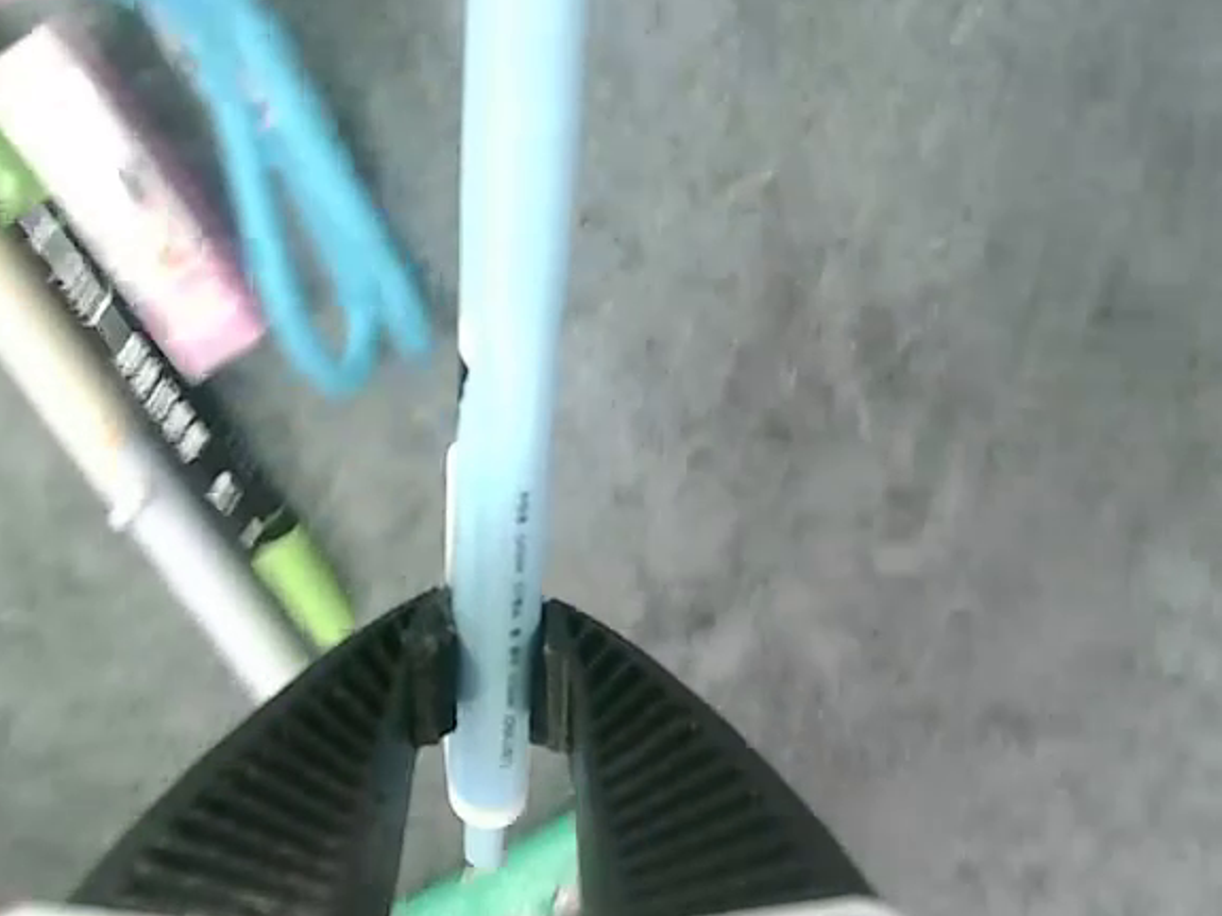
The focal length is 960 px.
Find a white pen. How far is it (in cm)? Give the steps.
Pixel: (15, 315)
Opposite edges: (47, 425), (112, 377)
Size in pixels = √((112 − 47)² + (425 − 377)²) = 81 px
Physical size ≈ 1.6 cm
Depth = focal length × physical size / size in pixels = 960 × 1.6 / 81 = 19.0 cm
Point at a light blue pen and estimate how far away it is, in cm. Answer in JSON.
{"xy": [525, 9], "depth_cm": 9.3}
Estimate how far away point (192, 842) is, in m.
0.085
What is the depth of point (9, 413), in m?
0.197
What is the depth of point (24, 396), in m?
0.196
